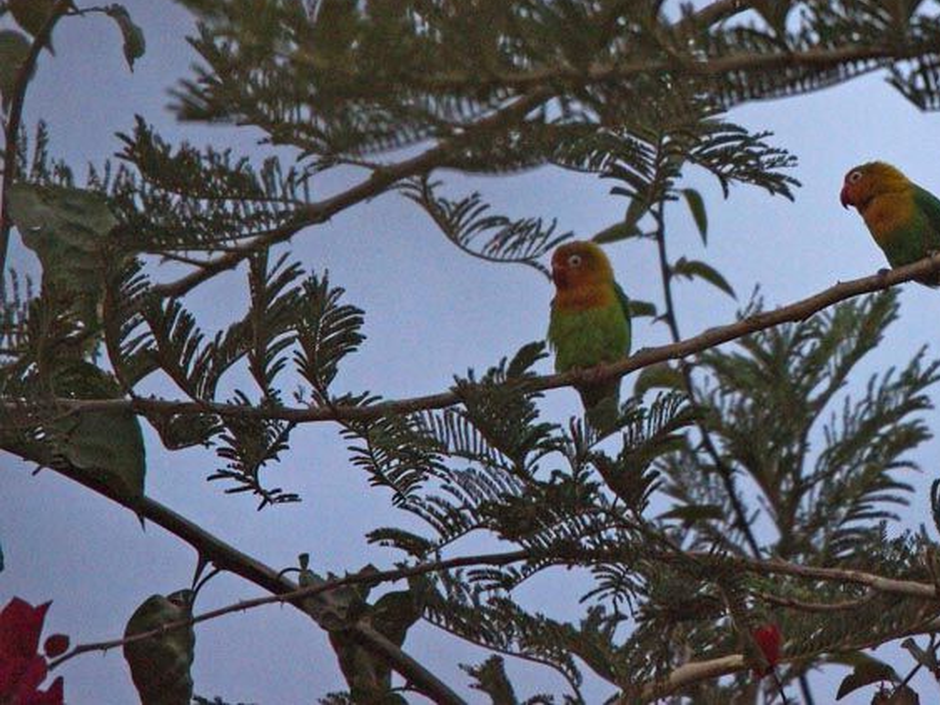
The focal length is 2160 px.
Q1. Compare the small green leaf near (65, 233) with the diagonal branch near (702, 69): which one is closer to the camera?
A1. Should be the diagonal branch.

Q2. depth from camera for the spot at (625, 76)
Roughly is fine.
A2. Its depth is about 1.3 m.

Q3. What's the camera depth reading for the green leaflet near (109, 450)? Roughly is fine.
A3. Estimated at 1.6 m.

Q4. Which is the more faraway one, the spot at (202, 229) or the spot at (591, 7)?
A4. The spot at (202, 229), I'd say.

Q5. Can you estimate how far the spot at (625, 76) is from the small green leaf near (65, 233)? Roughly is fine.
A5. Around 0.5 m.

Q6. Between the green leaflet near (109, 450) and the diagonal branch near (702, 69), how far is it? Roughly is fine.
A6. Best guess: 0.6 m.

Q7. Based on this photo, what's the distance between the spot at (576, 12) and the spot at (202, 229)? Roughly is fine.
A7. approx 0.4 m

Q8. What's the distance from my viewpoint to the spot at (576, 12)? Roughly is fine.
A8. Its depth is about 1.2 m.

